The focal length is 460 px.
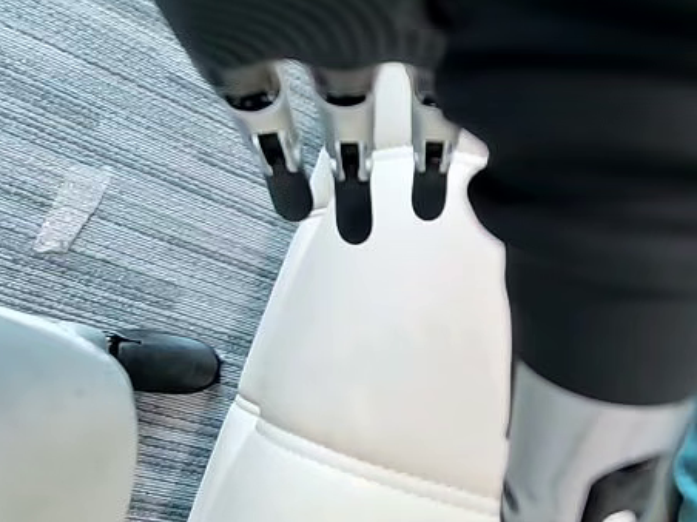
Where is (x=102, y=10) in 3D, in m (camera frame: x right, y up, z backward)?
(-0.290, 0.296, -0.631)

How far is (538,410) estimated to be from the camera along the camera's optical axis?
6.1 centimetres

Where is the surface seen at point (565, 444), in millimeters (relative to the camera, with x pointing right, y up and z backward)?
(30, -25, -59)

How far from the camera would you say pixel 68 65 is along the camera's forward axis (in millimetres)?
610

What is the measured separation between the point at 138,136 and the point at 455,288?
1.619ft

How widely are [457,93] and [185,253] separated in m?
0.593

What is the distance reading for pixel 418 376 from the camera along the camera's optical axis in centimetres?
25.8

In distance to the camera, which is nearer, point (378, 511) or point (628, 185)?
point (628, 185)

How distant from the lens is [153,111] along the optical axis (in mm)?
625

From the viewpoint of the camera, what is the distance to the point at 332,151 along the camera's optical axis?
0.162 metres

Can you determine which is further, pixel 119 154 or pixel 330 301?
pixel 119 154

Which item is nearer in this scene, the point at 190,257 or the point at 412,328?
the point at 412,328

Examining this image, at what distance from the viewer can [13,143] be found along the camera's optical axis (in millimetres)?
582

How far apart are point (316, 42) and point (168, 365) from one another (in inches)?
21.68

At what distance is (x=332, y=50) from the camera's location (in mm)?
73

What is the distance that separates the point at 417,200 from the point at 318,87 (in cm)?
5.5

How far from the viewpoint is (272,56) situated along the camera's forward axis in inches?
3.21

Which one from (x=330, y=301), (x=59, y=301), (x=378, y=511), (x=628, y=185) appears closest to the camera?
(x=628, y=185)

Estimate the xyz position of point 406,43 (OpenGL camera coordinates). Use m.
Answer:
(0.008, 0.029, -0.066)

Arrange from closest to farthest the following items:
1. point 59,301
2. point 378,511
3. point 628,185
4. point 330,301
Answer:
1. point 628,185
2. point 378,511
3. point 330,301
4. point 59,301

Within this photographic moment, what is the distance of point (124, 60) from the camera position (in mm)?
626

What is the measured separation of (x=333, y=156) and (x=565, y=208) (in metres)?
0.120

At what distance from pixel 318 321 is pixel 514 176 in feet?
0.847
